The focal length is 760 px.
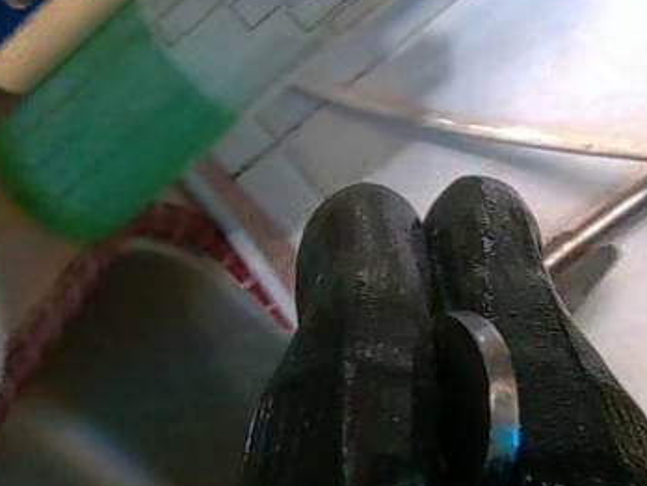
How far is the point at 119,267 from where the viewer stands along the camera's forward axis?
1.149 feet

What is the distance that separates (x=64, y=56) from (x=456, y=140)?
0.841 feet

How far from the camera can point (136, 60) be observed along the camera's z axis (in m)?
0.25

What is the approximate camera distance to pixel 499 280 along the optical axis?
0.07 m

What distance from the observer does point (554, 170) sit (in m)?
0.46

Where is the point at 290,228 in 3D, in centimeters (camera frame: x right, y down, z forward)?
(-2.0, -1.0, 47.5)

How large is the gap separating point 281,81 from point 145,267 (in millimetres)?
142

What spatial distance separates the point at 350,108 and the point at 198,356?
166mm

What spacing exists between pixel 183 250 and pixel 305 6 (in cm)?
17.2

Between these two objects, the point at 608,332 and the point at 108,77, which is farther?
the point at 608,332

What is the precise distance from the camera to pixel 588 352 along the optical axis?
0.231 feet

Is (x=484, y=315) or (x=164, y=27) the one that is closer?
(x=484, y=315)

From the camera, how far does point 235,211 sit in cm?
42.9

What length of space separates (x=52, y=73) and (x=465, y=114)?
0.26 metres

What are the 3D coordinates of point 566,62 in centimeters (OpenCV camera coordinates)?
(14.5, -10.8, 43.1)

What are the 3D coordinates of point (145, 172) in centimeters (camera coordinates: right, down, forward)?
(-6.4, -2.6, 27.3)

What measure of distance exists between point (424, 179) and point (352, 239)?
38.3 centimetres

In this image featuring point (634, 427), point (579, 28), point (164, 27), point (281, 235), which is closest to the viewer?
point (634, 427)

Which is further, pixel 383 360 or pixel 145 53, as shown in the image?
pixel 145 53

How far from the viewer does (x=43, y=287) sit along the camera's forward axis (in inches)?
10.25

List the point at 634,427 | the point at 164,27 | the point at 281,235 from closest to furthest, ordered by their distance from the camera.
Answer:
the point at 634,427
the point at 164,27
the point at 281,235

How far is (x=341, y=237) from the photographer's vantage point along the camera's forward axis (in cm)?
8.6

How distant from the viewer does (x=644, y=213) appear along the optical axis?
18.54 inches
